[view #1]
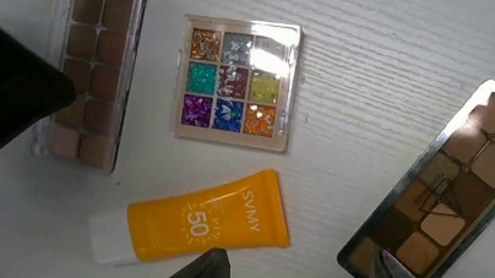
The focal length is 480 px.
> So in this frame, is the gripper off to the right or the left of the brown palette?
Left
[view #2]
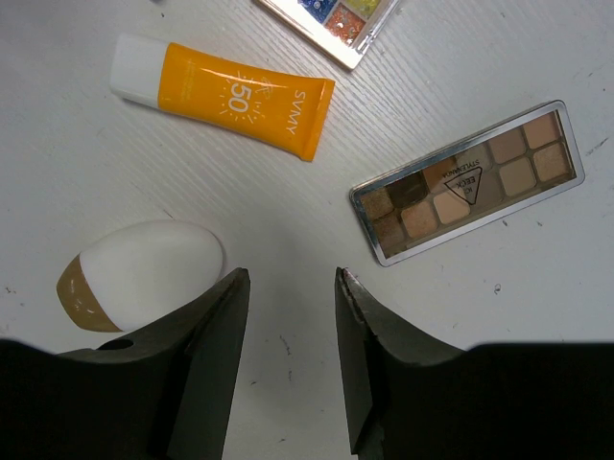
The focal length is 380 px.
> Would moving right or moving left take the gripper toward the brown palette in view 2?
Right
